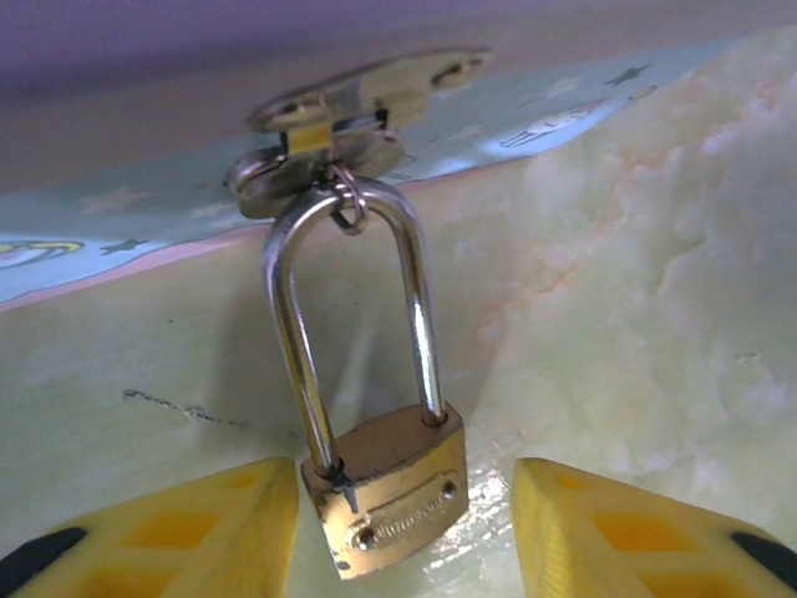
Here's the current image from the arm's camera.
Distance from the claw tips to the padlock at (389, 492) is estimated at 12 millimetres.
